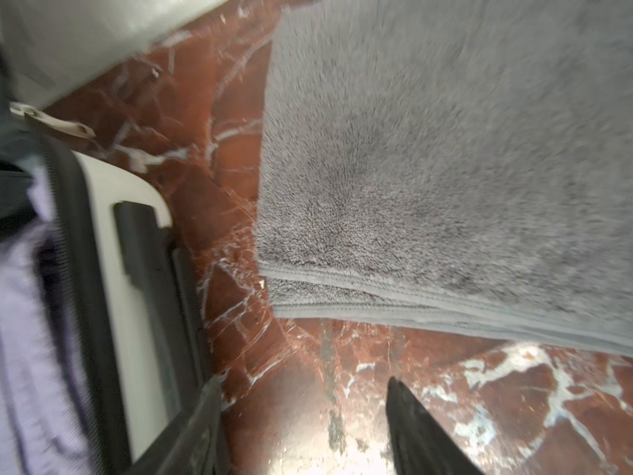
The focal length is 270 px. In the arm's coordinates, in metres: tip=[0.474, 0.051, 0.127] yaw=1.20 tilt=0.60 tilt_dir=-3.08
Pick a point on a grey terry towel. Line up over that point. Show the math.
Grey terry towel: pixel (473, 193)
Spot straight below the gripper: (337, 319)
Gap right in the picture ≈ 0.085 m
Gap up in the picture ≈ 0.078 m
Picture right, in the arm's axes = (cos(yaw), sin(yaw)) = (cos(1.20), sin(1.20)) = (0.362, 0.932)
Picture up, in the arm's axes = (-sin(yaw), cos(yaw)) = (-0.932, 0.362)
Move = gap right · picture right + gap up · picture up = 0.085 · (0.362, 0.932) + 0.078 · (-0.932, 0.362) = (-0.042, 0.107) m
Goal = tip + move = (0.474, 0.051) + (-0.042, 0.107) = (0.432, 0.158) m
Length of the move = √((-0.042)² + 0.107²) = 0.115 m
Lined up already (within 0.02 m)? 0.115 ≥ 0.02, so no
